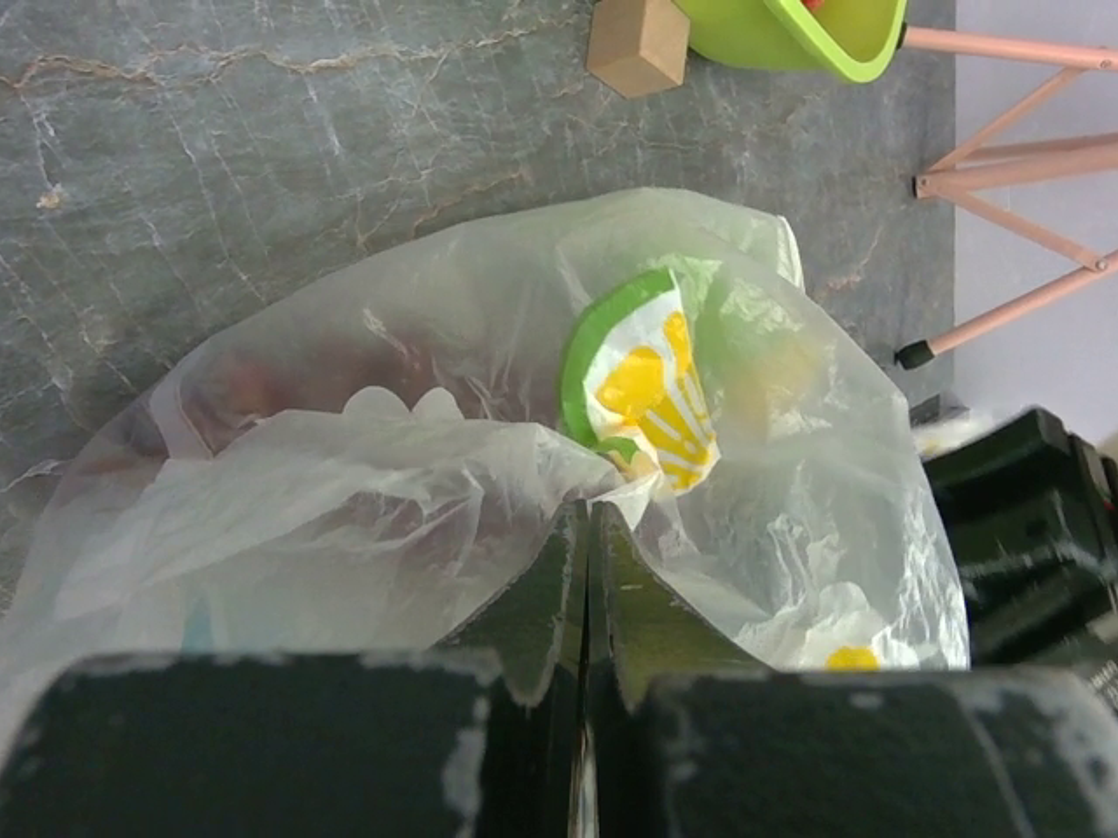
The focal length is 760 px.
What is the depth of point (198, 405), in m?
0.20
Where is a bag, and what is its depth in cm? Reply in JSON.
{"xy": [306, 505], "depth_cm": 16.4}
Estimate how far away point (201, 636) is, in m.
0.15
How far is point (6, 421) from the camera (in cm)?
17.7
